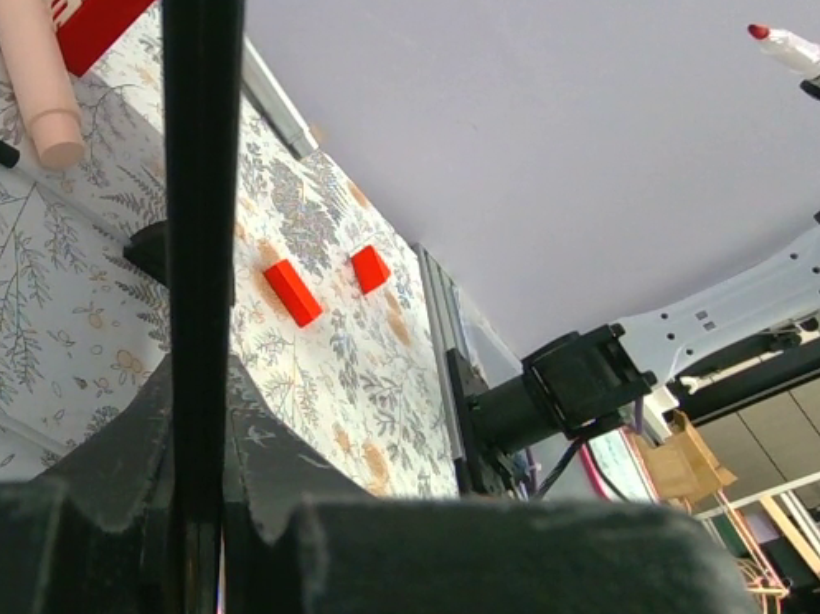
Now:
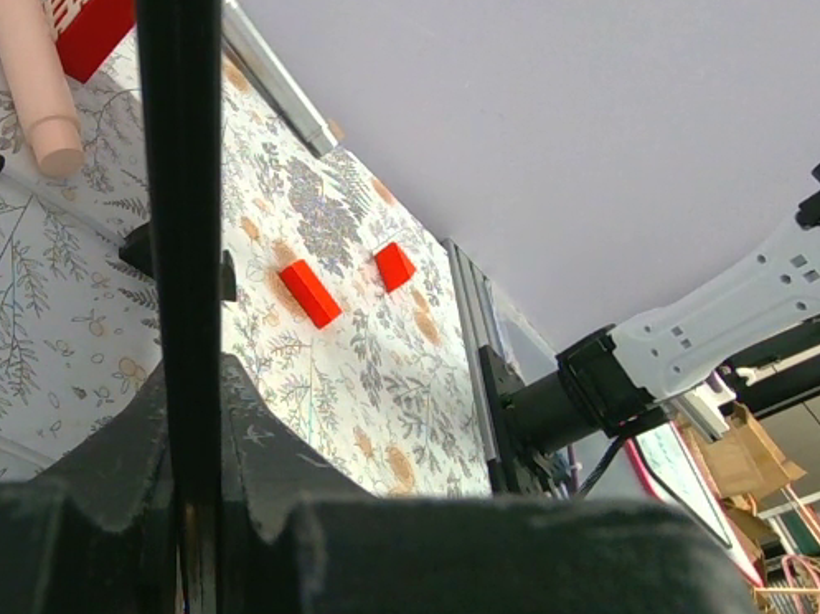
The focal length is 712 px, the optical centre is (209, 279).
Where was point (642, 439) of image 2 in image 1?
[594, 443]
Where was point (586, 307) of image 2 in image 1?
[549, 313]
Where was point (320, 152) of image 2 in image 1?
[301, 154]
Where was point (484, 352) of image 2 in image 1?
[451, 354]
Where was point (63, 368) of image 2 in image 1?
[64, 359]
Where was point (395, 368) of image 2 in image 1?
[370, 368]
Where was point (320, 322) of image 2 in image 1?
[302, 321]
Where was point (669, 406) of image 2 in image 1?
[625, 410]
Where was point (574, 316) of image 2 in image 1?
[536, 322]
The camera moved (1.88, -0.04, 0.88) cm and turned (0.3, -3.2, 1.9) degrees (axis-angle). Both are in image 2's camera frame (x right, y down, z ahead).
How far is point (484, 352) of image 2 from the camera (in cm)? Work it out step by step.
In image 1: (451, 354)
Lens distortion: small
Corrected for the turn = (451, 354) rotated by (-0.3, 3.2, -1.9) degrees = (499, 350)
Parallax in x = 499 − 484 = 15 px
Pixels from centre = 499 − 209 = 290 px
Depth = (focal length × move right − pixels from centre × move ahead) ÷ parallax = (712 × 1.88 − 290 × 0.88) ÷ 15 = (1338.56 − 255.2) ÷ 15 = 1083.36 ÷ 15 = 72.2 cm
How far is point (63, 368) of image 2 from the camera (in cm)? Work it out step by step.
In image 1: (64, 359)
Lens distortion: small
Corrected for the turn = (64, 359) rotated by (-0.3, 3.2, -1.9) degrees = (108, 366)
Parallax in x = 108 − 63 = 45 px
Pixels from centre = 108 − 209 = -101 px
Depth = (focal length × move right − pixels from centre × move ahead) ÷ parallax = (712 × 1.88 − (-101) × 0.88) ÷ 45 = (1338.56 − (-88.88)) ÷ 45 = 1427.44 ÷ 45 = 31.7 cm
